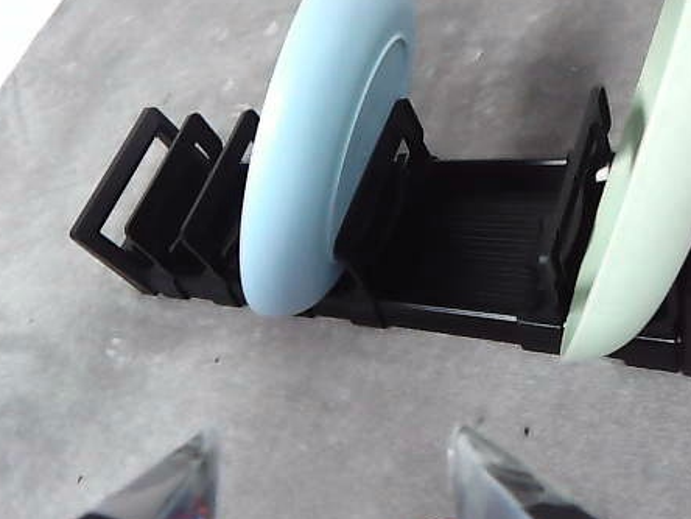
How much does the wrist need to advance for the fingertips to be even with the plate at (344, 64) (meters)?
0.189m
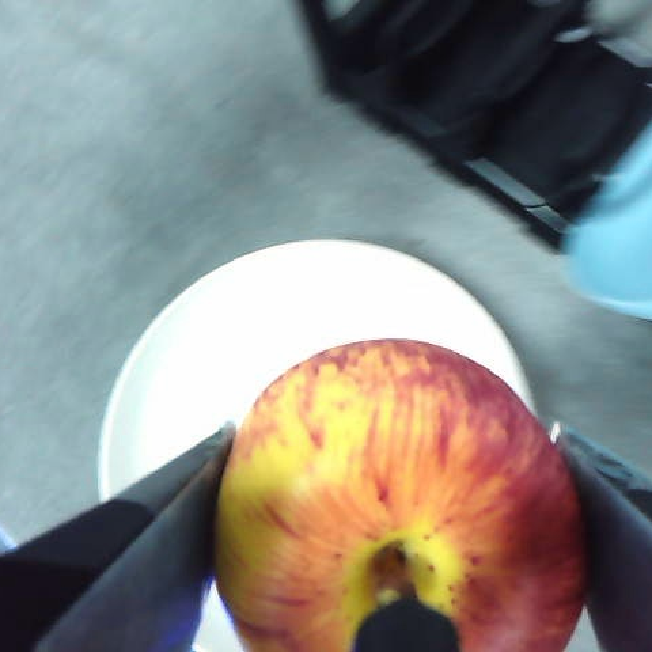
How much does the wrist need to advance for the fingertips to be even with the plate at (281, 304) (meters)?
0.186m
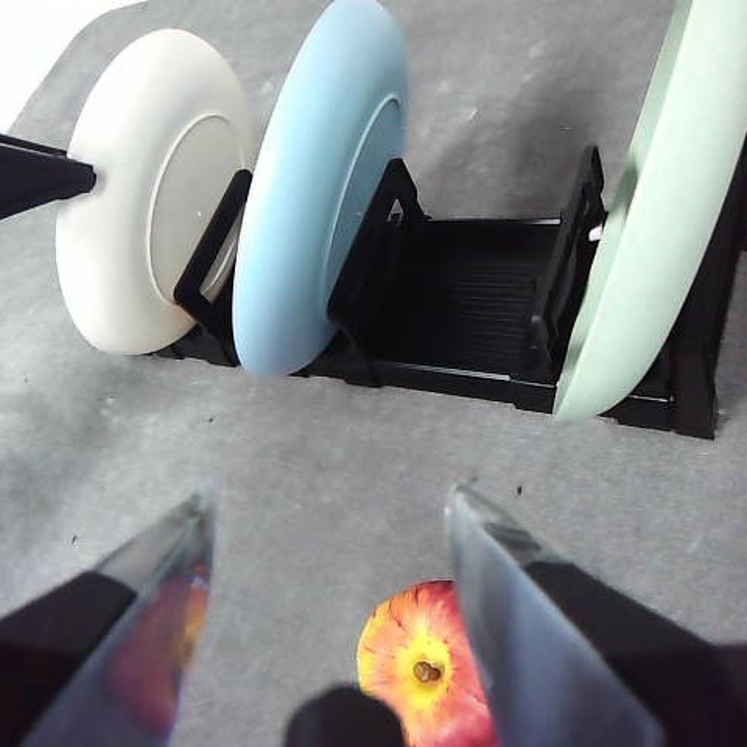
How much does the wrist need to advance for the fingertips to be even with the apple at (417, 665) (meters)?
0.094m
